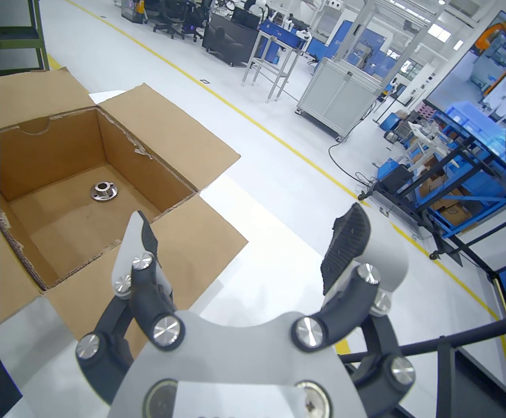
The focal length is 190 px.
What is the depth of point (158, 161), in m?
0.352
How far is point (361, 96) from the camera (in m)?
2.571
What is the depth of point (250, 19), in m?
3.115
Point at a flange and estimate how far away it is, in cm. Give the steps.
Location: (103, 192)
Edges: (103, 181), (103, 202)
Size in pixels = 202 − 181 = 21 px
True size ≈ 5.0 cm
Depth = focal length × true size ÷ size in pixels = 190 × 5.0 ÷ 21 = 45.2 cm
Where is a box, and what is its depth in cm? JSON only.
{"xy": [130, 130], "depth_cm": 36.5}
